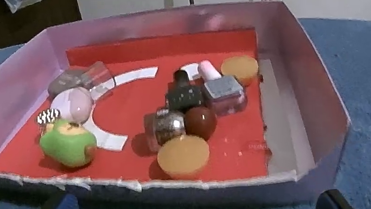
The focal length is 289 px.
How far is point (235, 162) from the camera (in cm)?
21.0
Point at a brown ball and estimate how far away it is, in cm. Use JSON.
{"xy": [201, 121], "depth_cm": 22.1}
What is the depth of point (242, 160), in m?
0.210
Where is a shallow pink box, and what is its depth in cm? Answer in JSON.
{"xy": [327, 107], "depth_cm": 17.0}
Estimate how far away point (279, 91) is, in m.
0.279
